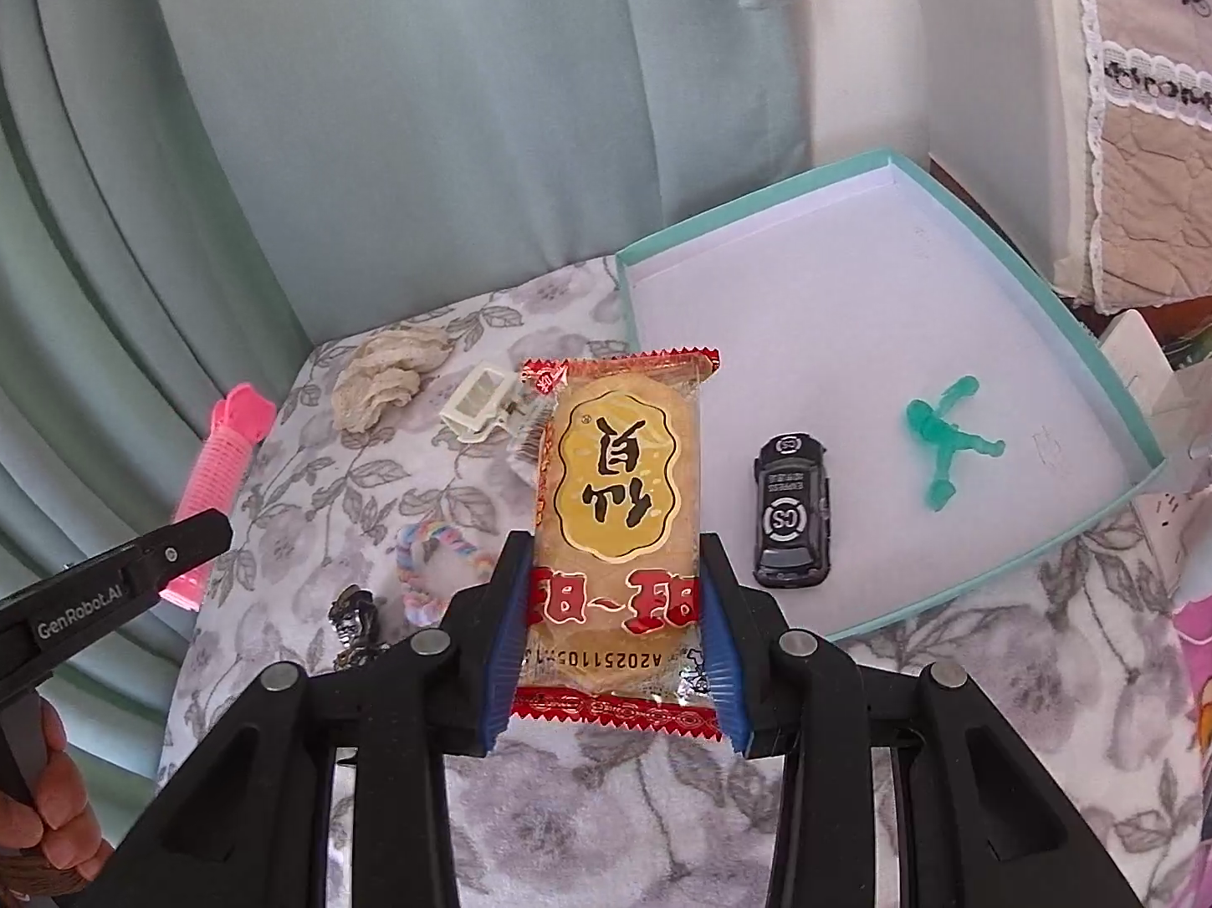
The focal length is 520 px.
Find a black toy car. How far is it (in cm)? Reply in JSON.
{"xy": [790, 483], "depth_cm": 20.4}
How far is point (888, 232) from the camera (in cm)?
29.5
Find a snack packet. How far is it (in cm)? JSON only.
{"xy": [614, 604], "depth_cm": 10.3}
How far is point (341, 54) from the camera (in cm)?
28.0
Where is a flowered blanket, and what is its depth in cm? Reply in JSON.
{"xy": [590, 815], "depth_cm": 16.4}
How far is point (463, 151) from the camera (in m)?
0.358
